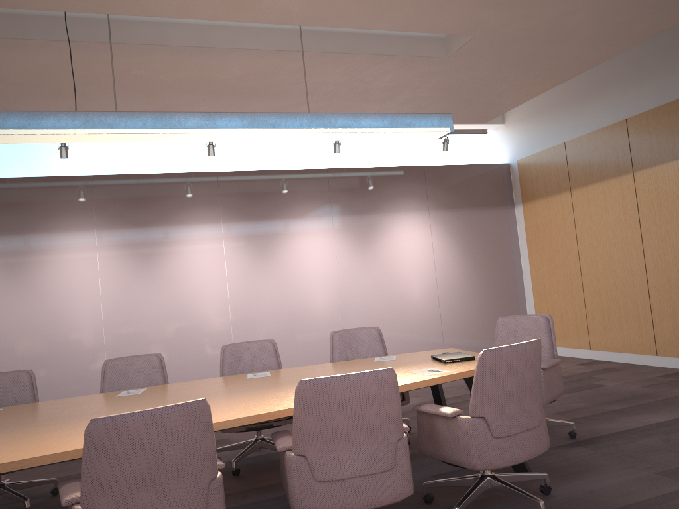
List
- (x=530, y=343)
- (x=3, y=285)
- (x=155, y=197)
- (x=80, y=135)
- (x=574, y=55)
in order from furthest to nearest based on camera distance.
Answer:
(x=155, y=197), (x=3, y=285), (x=574, y=55), (x=80, y=135), (x=530, y=343)

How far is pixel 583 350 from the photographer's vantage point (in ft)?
27.0

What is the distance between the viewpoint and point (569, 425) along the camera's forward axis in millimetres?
4520

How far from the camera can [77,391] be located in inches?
277

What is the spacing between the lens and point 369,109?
5.92 metres

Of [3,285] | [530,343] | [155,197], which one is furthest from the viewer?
[155,197]

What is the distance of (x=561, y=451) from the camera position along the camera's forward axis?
4262 mm

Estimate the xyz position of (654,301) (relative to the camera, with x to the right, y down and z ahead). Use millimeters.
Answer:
(3776, 569, 7056)

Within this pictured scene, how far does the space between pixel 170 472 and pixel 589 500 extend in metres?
2.38

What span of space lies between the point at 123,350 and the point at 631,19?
6.35 metres

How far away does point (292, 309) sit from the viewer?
802 cm

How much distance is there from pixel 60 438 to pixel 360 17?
3.05m

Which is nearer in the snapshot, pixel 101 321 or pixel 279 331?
pixel 101 321

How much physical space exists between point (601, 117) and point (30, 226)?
7.24 meters

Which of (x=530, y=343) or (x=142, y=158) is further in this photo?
(x=142, y=158)

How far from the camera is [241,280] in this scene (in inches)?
308

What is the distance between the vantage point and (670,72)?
6.62 m

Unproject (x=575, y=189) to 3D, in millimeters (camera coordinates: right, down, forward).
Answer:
(3259, -894, 8131)

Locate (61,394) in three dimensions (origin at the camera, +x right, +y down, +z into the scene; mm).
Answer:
(-3297, 1658, 6987)

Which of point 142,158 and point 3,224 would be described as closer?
point 3,224

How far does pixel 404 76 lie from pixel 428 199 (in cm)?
396

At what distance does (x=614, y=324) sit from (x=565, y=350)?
1081 mm

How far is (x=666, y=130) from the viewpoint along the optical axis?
6.72m
